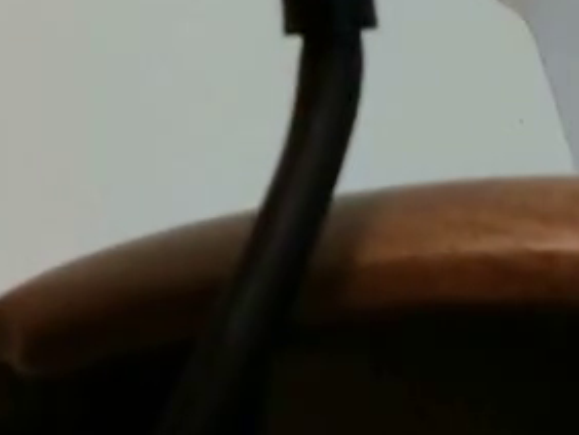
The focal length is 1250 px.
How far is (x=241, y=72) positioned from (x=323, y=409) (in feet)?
1.08

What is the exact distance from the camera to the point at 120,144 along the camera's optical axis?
422mm

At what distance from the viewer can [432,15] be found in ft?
1.87

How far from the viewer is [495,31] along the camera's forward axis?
0.61 metres

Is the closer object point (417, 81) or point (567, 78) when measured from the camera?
point (417, 81)

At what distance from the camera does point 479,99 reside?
1.982 ft

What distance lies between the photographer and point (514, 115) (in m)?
0.63

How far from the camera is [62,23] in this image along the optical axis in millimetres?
401

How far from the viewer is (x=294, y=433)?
0.15 m

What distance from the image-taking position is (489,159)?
613mm

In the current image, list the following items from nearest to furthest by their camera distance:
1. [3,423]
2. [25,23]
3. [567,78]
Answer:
1. [3,423]
2. [25,23]
3. [567,78]

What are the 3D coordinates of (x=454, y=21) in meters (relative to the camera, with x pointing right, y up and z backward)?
(0.078, 0.092, -0.583)

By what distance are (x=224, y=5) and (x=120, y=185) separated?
0.08m

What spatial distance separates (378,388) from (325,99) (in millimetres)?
46

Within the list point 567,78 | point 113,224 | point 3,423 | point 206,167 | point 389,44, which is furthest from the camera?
point 567,78

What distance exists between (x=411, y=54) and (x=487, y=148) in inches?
3.17

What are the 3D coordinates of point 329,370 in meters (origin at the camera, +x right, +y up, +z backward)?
(0.005, -0.018, -0.148)

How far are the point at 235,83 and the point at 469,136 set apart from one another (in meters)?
0.17

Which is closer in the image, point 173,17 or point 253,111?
point 173,17

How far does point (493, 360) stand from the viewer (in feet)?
0.47

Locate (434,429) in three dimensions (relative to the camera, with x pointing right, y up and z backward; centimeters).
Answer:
(1.7, -2.5, -14.8)
